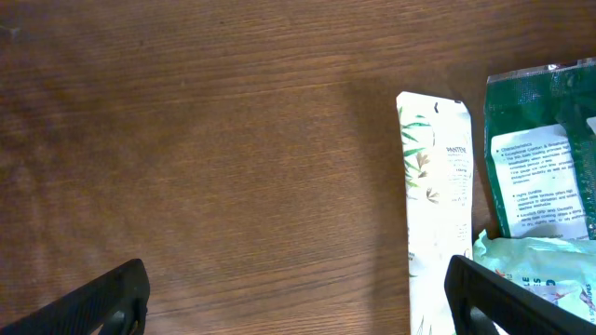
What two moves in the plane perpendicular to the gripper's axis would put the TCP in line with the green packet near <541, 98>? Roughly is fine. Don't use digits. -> Eighteen centimetres to the right, two centimetres up.
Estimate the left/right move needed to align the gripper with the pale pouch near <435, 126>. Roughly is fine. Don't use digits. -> Nine centimetres to the right.
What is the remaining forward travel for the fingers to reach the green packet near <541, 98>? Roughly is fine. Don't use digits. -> Fifteen centimetres.
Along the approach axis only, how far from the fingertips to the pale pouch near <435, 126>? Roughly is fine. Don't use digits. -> Twelve centimetres.
